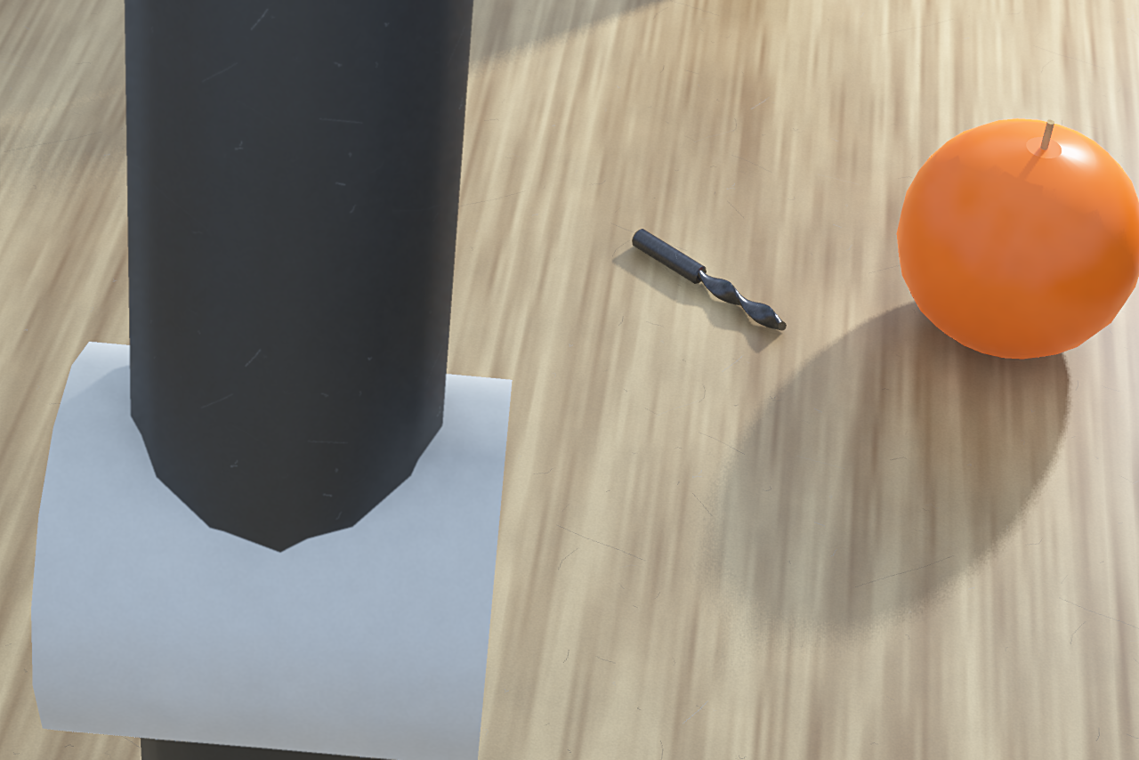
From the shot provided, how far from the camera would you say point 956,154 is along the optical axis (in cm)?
79.6

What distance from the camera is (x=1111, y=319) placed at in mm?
803

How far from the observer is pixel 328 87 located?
0.399 m

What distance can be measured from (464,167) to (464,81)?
459 mm

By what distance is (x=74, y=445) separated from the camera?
45.5 centimetres

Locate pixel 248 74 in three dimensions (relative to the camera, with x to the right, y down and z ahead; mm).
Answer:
(-53, -50, 397)

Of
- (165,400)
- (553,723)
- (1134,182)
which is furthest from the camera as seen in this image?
(1134,182)

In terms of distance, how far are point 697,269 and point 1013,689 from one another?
0.200 m

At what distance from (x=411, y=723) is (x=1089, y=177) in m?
0.399

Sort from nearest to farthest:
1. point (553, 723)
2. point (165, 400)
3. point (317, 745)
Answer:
point (165, 400), point (317, 745), point (553, 723)

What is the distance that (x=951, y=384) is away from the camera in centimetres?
81.2

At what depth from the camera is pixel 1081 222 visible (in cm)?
77.5

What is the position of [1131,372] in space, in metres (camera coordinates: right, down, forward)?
(0.192, -0.003, 0.825)

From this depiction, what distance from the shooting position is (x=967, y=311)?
78.9 cm

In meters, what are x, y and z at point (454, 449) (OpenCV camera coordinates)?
(-0.022, 0.013, 0.460)

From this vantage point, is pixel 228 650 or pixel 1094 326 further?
pixel 1094 326

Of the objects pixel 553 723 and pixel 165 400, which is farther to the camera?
pixel 553 723

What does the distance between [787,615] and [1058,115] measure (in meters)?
0.302

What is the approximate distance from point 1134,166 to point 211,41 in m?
0.589

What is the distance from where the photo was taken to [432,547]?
45.1 cm

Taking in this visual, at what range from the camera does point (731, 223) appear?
869 mm

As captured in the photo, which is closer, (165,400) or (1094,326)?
(165,400)

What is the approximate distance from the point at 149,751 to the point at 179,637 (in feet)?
0.222
